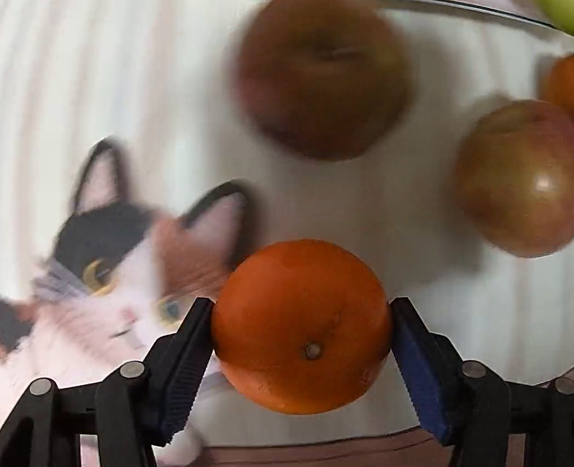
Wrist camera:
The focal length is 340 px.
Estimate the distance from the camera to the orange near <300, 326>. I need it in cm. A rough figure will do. Its depth is about 9 cm.
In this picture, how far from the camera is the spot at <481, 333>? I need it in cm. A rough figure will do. I'd estimate 14 cm.
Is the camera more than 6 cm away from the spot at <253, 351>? yep
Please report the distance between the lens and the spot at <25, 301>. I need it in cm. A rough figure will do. Its depth is about 14 cm.
